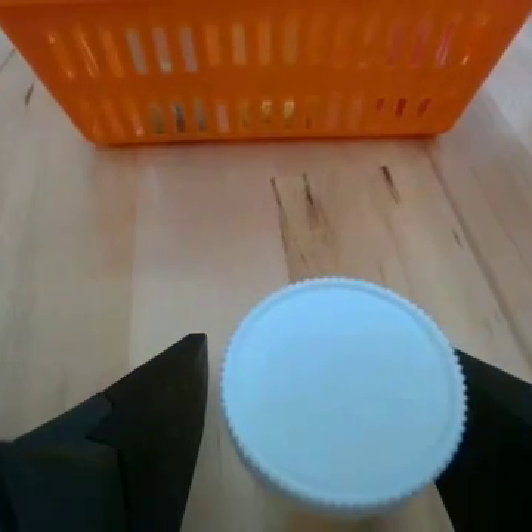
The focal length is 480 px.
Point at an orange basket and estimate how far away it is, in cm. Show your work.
Location: (164, 71)
Edge pixels: (36, 72), (488, 72)
Size in pixels = 488 - 36 = 452 px
Physical size ≈ 13.0 cm
Distance = focal length × physical size / size in pixels = 480 × 13.0 / 452 = 13.8 cm
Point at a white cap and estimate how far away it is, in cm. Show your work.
Location: (345, 383)
Edge pixels: (231, 340), (454, 451)
Size in pixels = √((454 - 231)² + (451 - 340)²) = 249 px
Physical size ≈ 2.7 cm
Distance = focal length × physical size / size in pixels = 480 × 2.7 / 249 = 5.2 cm
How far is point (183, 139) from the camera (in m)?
0.162
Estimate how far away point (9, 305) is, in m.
0.131
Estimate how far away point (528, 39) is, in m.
0.200
